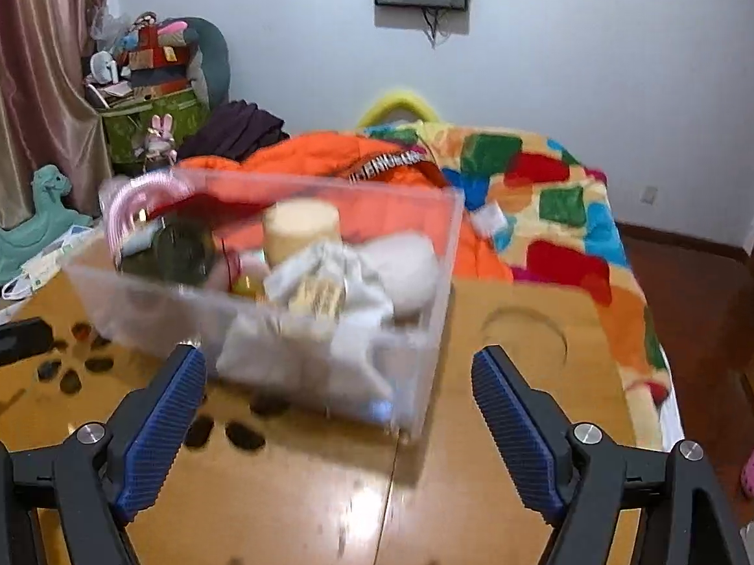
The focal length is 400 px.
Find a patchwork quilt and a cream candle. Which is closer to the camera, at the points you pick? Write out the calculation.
Patchwork quilt: pixel (544, 206), depth ~ 69.5 cm
Cream candle: pixel (301, 229), depth ~ 25.6 cm
Compare the depths: 25.6 < 69.5
Answer: cream candle
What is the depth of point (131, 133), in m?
1.659
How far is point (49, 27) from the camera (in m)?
1.306
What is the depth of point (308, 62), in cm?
175.1
